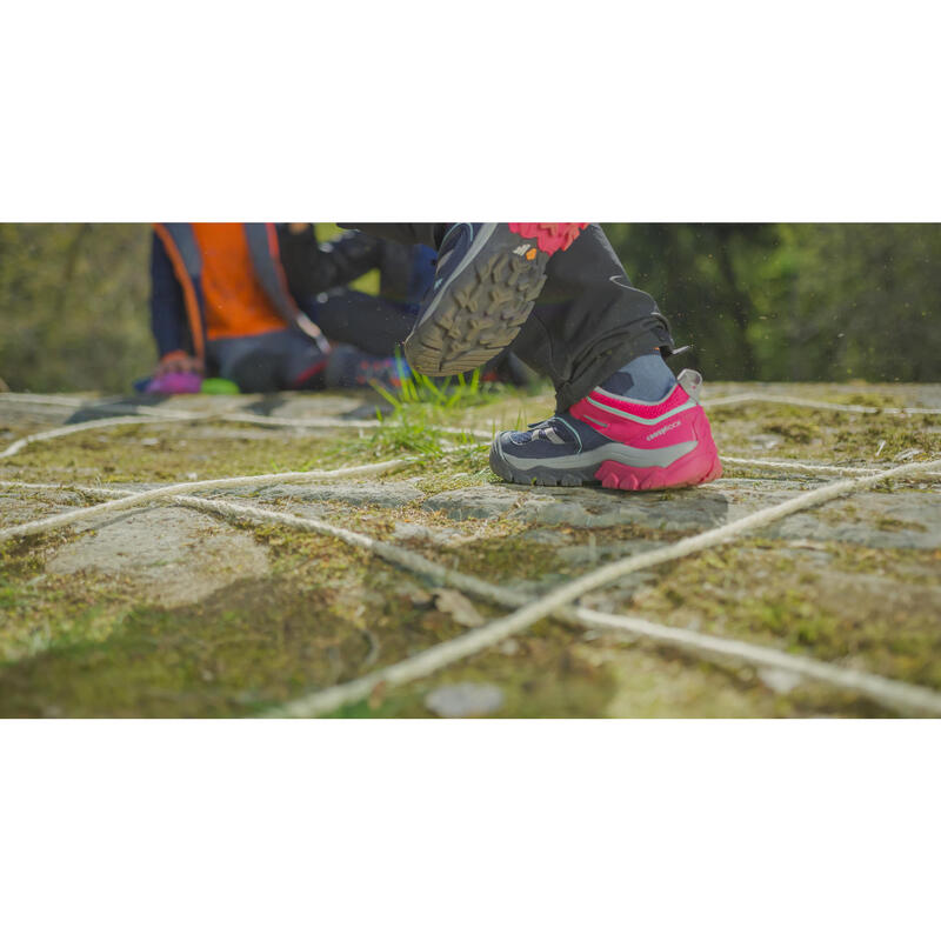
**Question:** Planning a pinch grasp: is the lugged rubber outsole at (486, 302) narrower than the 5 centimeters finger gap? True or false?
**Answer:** False

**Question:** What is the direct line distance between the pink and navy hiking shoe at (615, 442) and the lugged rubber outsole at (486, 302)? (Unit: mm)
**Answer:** ~182 millimeters

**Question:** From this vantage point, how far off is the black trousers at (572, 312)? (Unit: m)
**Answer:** ~1.075 meters

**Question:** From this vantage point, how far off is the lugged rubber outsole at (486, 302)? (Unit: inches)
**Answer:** ~40.5 inches

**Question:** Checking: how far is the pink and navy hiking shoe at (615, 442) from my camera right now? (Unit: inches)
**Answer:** ~42.0 inches

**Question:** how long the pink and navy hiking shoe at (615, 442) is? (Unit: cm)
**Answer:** ~20.9 centimeters

